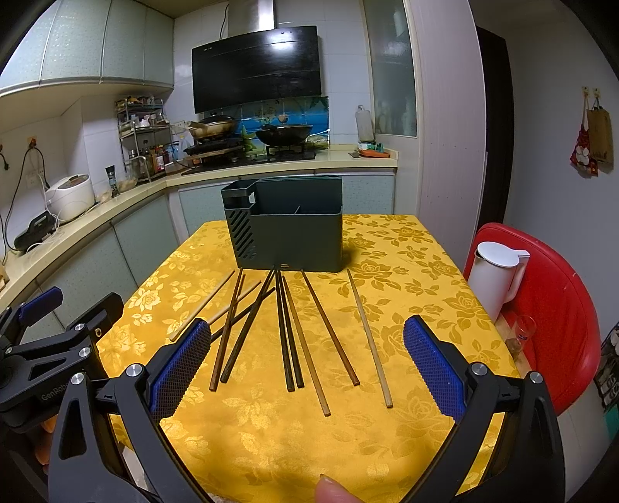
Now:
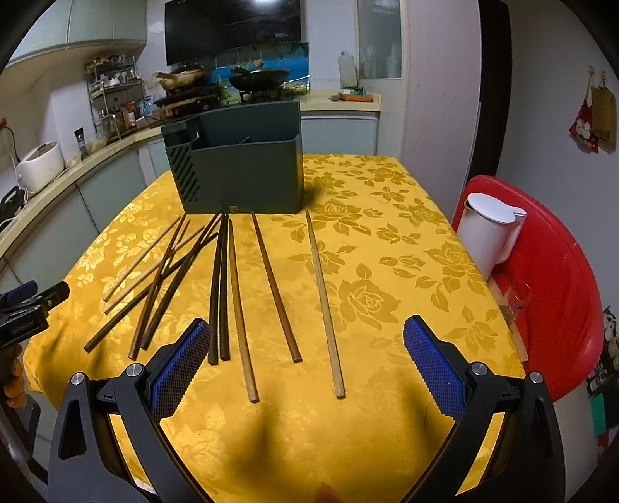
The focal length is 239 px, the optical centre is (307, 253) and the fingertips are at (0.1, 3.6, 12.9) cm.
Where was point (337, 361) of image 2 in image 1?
[385, 382]
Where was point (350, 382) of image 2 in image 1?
[395, 397]
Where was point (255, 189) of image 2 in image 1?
[305, 251]
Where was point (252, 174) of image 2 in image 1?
[304, 239]
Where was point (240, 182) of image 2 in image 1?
[292, 245]
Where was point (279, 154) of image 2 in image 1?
[328, 224]
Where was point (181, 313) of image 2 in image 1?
[254, 354]
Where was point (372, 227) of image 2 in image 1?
[401, 282]
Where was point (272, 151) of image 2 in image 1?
[322, 221]
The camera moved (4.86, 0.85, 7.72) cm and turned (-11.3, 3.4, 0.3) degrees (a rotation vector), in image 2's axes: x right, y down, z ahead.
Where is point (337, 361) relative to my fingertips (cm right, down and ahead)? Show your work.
Match in image 1: (385, 382)
Lens distortion: too large to triangulate
Depth by eye ≈ 18.0 cm
Right of the camera ≈ 2.4 cm
Down from the camera ≈ 8.8 cm
From the fingertips = (right, down, depth) − fingertips = (2.4, 8.8, 18.0) − (0.1, 3.6, 12.9) = (2.3, 5.2, 5.1) cm
Would the fingertips close on that exact spot? no
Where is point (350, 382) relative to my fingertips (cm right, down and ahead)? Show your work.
Match in image 1: (395, 397)
Lens distortion: too large to triangulate
Depth by eye ≈ 16.7 cm
Right of the camera ≈ 3.4 cm
Down from the camera ≈ 10.1 cm
From the fingertips = (right, down, depth) − fingertips = (3.4, 10.1, 16.7) − (0.1, 3.6, 12.9) = (3.3, 6.5, 3.8) cm
Would the fingertips close on that exact spot? no
